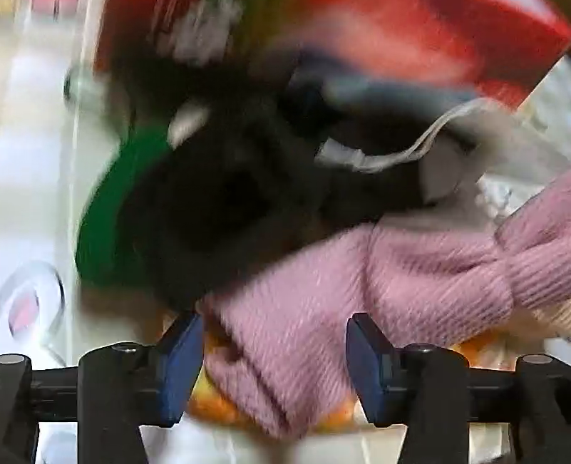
Does the spot at pixel x=463, y=251 sit beyond the 50 cm mark from the camera? Answer in JSON.
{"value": false}
Tell me the distance from the camera to the spot at pixel x=240, y=14. (Unit: cm) Answer in JSON.
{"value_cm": 27.0}
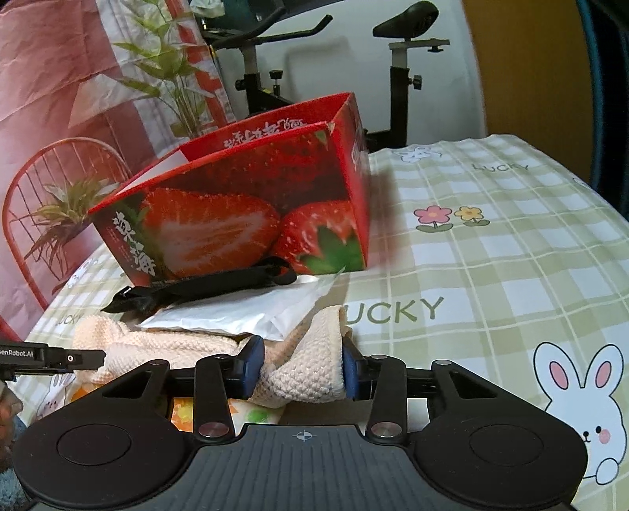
Does the spot at pixel x=490, y=473 sit beyond the 1.5 cm mark from the camera? Answer in JSON.
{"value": true}
Tell me the distance from the camera to the spot at pixel x=475, y=93. (Unit: cm) Answer in JSON.
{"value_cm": 87.0}
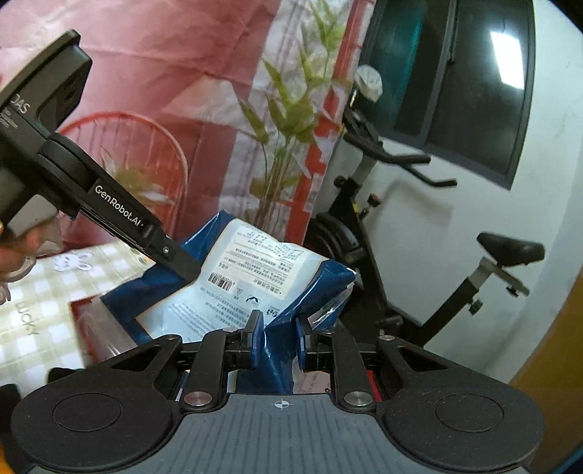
Does the spot at pixel x=281, y=263 sit beyond the 40 cm mark from the camera? Answer in JSON.
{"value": false}
Tell me the distance from the camera to the spot at pixel x=294, y=76. (Unit: cm) Answer in JSON.
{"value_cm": 69.8}
